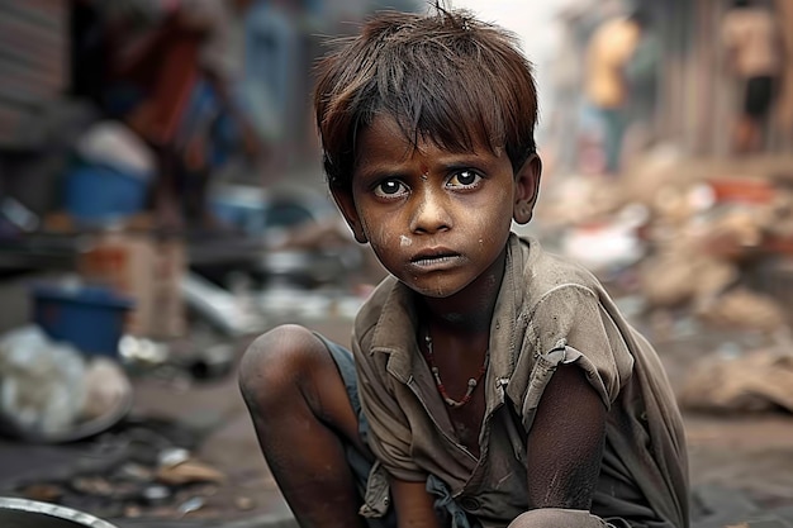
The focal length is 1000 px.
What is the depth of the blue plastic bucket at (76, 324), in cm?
377.7
